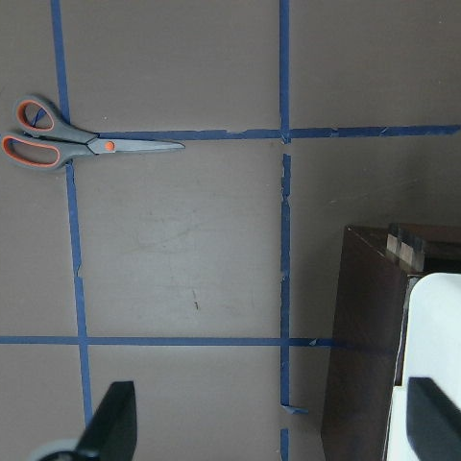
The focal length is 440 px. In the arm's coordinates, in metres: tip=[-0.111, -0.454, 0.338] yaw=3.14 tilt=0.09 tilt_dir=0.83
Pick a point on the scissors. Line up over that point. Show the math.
Scissors: pixel (49, 143)
Where the gripper would land: (262, 231)
Error right in the picture ≈ -0.233 m
Error up in the picture ≈ 0.100 m
Picture right, in the arm's axes = (cos(yaw), sin(yaw)) = (cos(3.14), sin(3.14)) = (-1.000, 0.002)
Picture up, in the arm's axes = (-sin(yaw), cos(yaw)) = (-0.002, -1.000)
Move = error right × picture right + error up × picture up = -0.233 × (-1.000, 0.002) + 0.100 × (-0.002, -1.000) = (0.233, -0.100) m
Goal = tip + move = (-0.111, -0.454) + (0.233, -0.100) = (0.122, -0.554) m
Length of the move = √(0.233² + (-0.100)²) = 0.254 m
Already lined up (within 0.02 m)? 0.254 ≥ 0.02, so no
